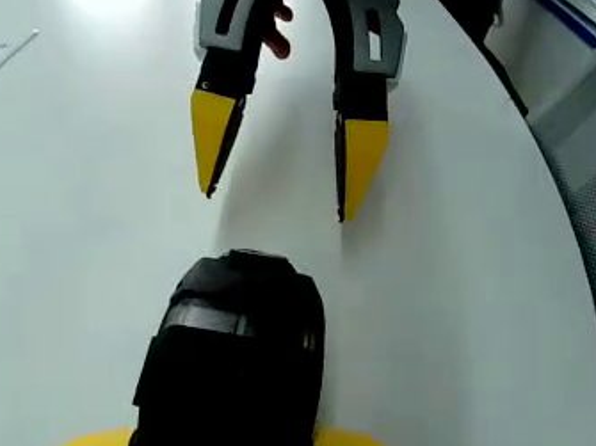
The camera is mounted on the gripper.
The direct distance between the surface at [194, 318] and the surface at [522, 89] works out to 195.9 cm.
The direct distance between the surface at [152, 235] and the surface at [518, 404] works out to 22.5 cm.
The direct distance between the surface at [370, 164] and the surface at [340, 226] works out to 5.4 cm.
Along the optical axis, the surface at [340, 226] is offset behind the surface at [194, 318] by 13.5 cm.
The range offset of the surface at [143, 22] beyond the surface at [518, 404] is 19.2 cm.
Measured from the camera, the closer of the surface at [522, 89] and the surface at [152, 235] is the surface at [152, 235].
The picture puts the surface at [370, 164] at a depth of 17.2 cm.
